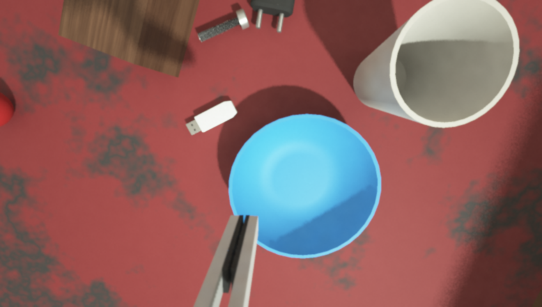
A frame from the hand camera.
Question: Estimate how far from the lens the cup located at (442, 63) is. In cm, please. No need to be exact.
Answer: 17

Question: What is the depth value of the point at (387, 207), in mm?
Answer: 243

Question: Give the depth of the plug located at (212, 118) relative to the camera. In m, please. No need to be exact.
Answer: 0.21

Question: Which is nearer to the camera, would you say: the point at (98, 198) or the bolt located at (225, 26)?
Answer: bolt located at (225, 26)

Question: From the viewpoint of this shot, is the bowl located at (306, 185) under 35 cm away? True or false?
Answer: True.

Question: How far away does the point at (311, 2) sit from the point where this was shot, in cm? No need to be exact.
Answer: 20

